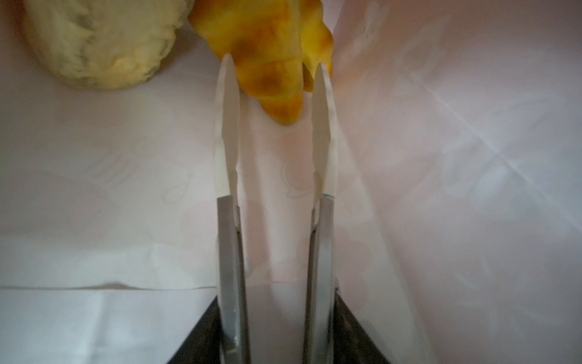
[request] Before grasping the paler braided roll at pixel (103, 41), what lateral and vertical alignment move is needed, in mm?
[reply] 104 to the left, then 104 up
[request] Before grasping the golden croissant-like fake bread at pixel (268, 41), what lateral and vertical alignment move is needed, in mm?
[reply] 5 to the left, then 107 up
